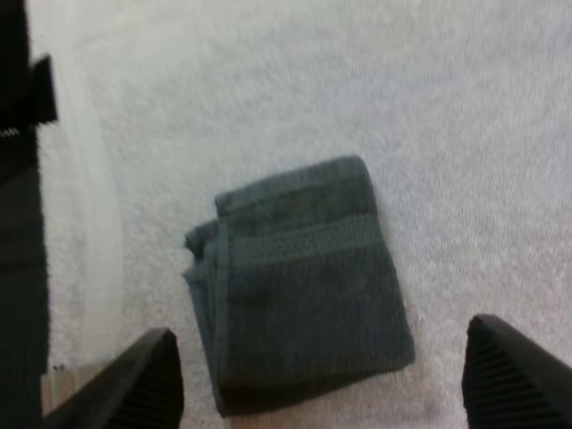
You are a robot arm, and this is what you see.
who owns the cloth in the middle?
Can't tell from the photo
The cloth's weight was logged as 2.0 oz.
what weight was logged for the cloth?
2.0 oz
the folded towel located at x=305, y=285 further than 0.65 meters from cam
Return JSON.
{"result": false}
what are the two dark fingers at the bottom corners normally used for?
Gripping and picking things up
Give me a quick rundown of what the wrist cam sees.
A dark grey-green piece of fabric lies folded into a rough square on a pale surface. Two dark gripper fingers show at the bottom corners. Along the left edge there's a black object, a whitish strip and a bit of something tan.
